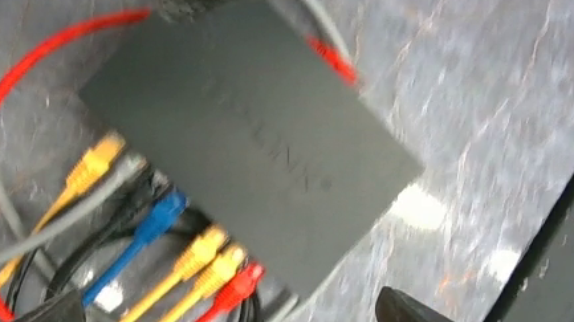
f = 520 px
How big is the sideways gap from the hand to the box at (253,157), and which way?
right 0.5in

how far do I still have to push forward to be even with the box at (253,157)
4.9in

